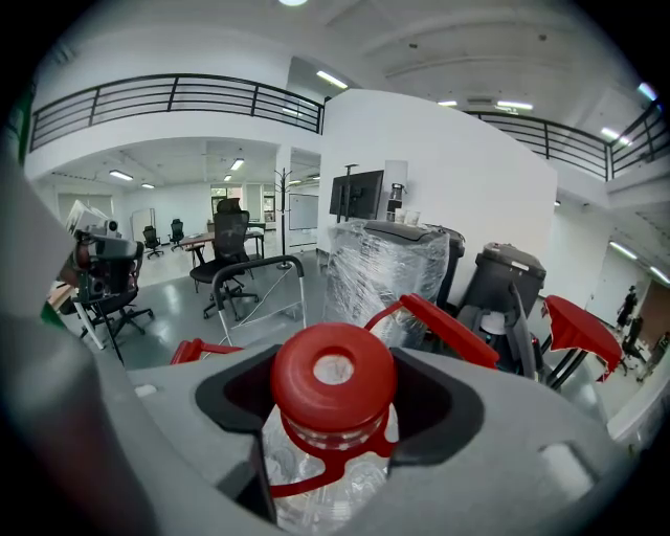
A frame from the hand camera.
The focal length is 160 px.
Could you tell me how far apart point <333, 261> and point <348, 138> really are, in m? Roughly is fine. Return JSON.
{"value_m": 2.8}

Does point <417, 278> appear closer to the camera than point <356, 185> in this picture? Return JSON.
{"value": true}

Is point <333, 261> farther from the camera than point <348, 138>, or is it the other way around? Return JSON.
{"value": "point <348, 138>"}

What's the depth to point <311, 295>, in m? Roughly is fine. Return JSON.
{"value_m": 2.1}

